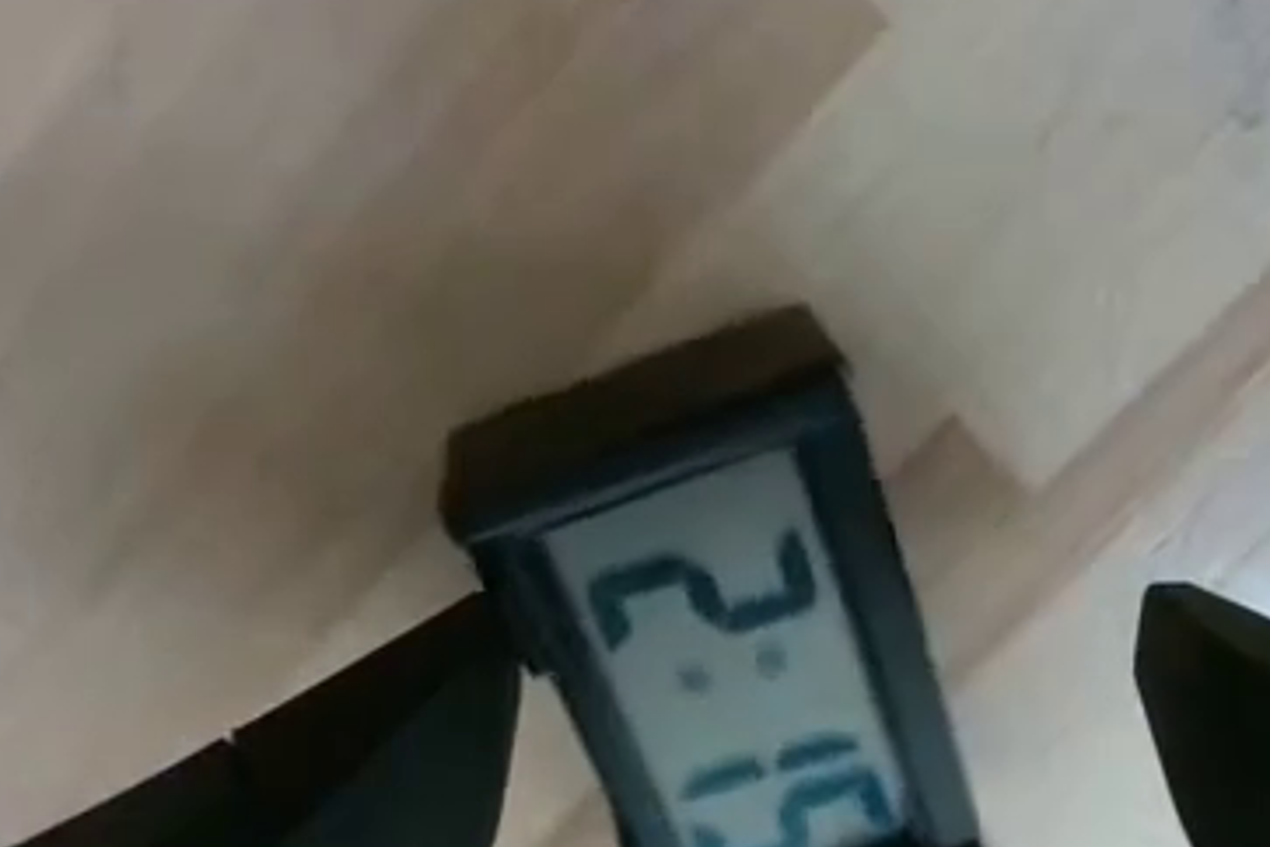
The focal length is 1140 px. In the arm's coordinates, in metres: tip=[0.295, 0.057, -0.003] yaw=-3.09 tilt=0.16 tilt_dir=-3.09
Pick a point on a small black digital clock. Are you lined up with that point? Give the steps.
Small black digital clock: at (725, 677)
Going straight down, the gripper lands at: (860, 649)
Gap right in the picture ≈ -0.014 m
Gap up in the picture ≈ 0.003 m
Picture right, in the arm's axes = (cos(yaw), sin(yaw)) = (cos(-3.09), sin(-3.09)) = (-0.999, -0.052)
Picture up, in the arm's axes = (-sin(yaw), cos(yaw)) = (0.052, -0.999)
Move = gap right × picture right + gap up × picture up = -0.014 × (-0.999, -0.052) + 0.003 × (0.052, -0.999) = (0.014, -0.002) m
New position = tip + move = (0.295, 0.057) + (0.014, -0.002) = (0.309, 0.055) m
Distance to move = √(0.014² + (-0.002)²) = 0.014 m
Lined up (within 0.02 m)? 0.014 < 0.02, so yes
